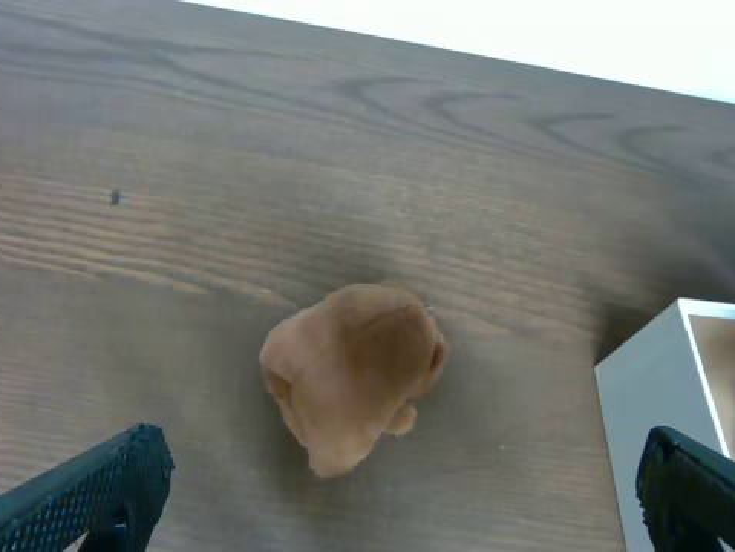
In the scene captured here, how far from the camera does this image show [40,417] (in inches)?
11.94

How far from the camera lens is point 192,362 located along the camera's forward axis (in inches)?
13.01

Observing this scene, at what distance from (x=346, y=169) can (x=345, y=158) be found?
0.01m

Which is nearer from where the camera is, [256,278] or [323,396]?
[323,396]

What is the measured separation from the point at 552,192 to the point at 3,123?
472mm

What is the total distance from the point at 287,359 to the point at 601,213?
322mm

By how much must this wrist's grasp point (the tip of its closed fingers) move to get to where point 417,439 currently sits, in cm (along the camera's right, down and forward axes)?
(2.8, 7.1, 22.2)

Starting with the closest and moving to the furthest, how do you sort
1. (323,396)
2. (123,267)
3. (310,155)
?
(323,396), (123,267), (310,155)

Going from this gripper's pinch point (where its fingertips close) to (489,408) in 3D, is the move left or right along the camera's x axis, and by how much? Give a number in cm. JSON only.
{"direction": "right", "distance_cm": 7.8}

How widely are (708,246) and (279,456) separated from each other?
40.8 centimetres

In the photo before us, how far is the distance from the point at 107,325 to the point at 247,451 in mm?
128

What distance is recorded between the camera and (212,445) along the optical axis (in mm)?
304

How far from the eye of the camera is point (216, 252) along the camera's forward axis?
1.238 feet

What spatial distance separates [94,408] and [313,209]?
0.677ft

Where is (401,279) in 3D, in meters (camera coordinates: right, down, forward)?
(0.027, 0.003, 0.380)

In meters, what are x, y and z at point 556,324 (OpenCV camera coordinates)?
(0.145, 0.037, 0.372)

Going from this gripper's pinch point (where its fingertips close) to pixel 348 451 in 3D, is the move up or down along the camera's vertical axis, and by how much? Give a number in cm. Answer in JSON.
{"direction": "down", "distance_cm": 6.1}

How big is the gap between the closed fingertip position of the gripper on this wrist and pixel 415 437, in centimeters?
23.4

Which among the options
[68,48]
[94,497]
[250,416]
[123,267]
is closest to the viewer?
[94,497]

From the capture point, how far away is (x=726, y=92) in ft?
1.75

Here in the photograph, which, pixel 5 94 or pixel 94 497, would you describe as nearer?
pixel 94 497

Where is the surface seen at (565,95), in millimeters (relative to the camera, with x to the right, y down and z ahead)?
(214, -194, 523)

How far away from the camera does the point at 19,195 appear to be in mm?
388

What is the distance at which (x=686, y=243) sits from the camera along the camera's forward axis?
0.43m

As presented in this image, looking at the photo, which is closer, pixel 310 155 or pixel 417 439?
pixel 417 439

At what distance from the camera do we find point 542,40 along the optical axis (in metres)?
0.51

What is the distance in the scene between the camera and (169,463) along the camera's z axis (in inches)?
3.98
